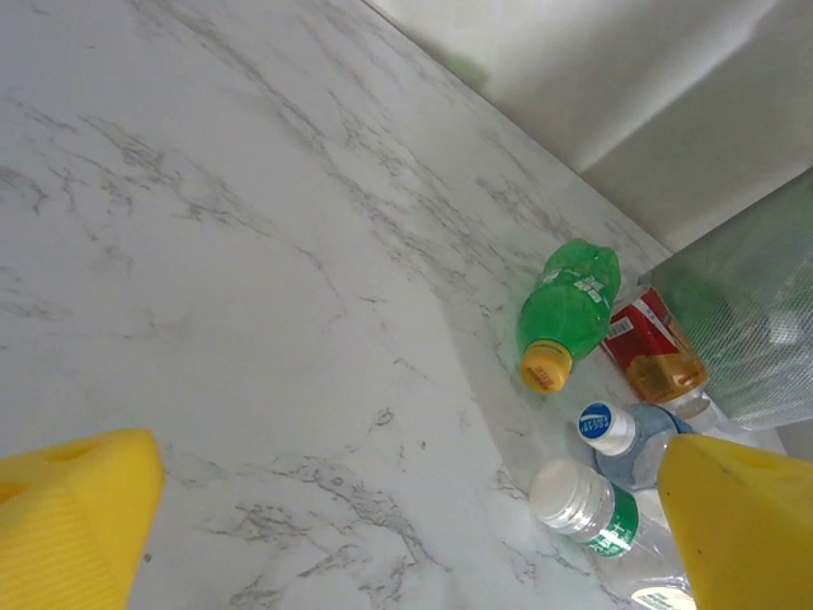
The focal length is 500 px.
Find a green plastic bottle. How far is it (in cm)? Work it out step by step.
Position in the image: (563, 323)
Endpoints: (529, 295), (604, 336)
Apparent span = √((604 − 529)² + (336 − 295)²) = 85 px
Actual span ≈ 5.8 cm
Distance from the camera = focal length × actual span ÷ apparent span = 500 × 5.8 ÷ 85 = 34.1 cm
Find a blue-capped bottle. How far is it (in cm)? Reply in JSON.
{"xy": [630, 437], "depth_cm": 31.6}
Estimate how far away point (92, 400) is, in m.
0.18
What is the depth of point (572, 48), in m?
0.53
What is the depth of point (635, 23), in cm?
51.0
